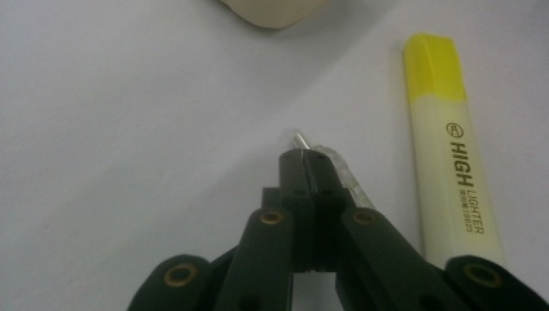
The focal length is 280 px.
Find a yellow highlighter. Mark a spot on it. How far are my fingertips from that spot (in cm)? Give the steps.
Where the fingertips would meet: pixel (298, 174), depth ≈ 11.4 cm
Yellow highlighter: pixel (460, 228), depth ≈ 9.9 cm
Ahead = object depth - fingertip depth = 9.9 - 11.4 = -1.5 cm
Right of the fingertips ≈ 5.6 cm
Down from the fingertips ≈ 1.8 cm
Distance = √(ahead² + right² + down²) = √((-1.5)² + 5.6² + 1.8²) = 6.1 cm
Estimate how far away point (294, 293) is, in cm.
9.7
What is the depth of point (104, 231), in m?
0.10
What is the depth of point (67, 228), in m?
0.10
